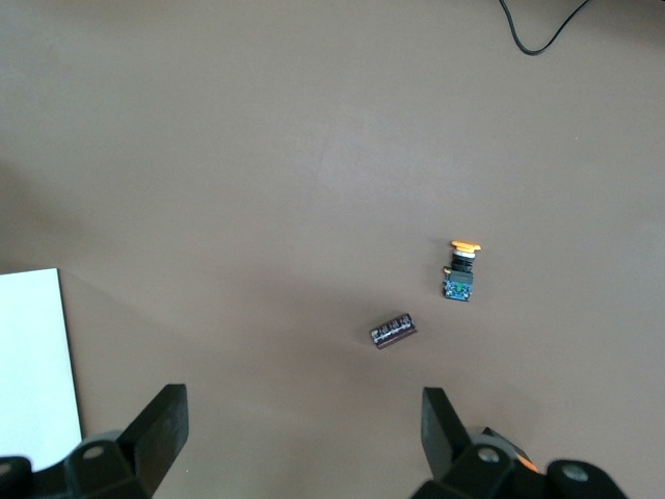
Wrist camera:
> what depth is the surface at (24,43) at
Use inches. Tell me briefly.
Close to 23.5 inches.
> Checking: how far is the surface at (423,333) from my camera right now? Use inches. Tell me briefly.
Roughly 23.1 inches from the viewpoint.
> The surface at (234,259) is how far from the surface at (489,171)? Use inches. Answer in a sentence.
It comes to 15.3 inches.
> What's the range from the camera to the surface at (595,175)? Use inches. Tell me briefly.
Roughly 21.6 inches from the viewpoint.
> How far apart are the surface at (24,43) and the surface at (595,175) in real space, point to point? Use inches. Tell me briefly.
Estimated: 33.5 inches.
> depth from camera for the surface at (489,171)
Use inches. Tell me briefly.
22.0 inches.
> How far does the surface at (171,251) lie from the point of view of this shot? Use inches. Tell me briefly.
23.9 inches, roughly.
> How far away does the surface at (505,239) sit from the point where this was shot? Use inches. Answer in a sentence.
The camera is 22.3 inches from the surface at (505,239).
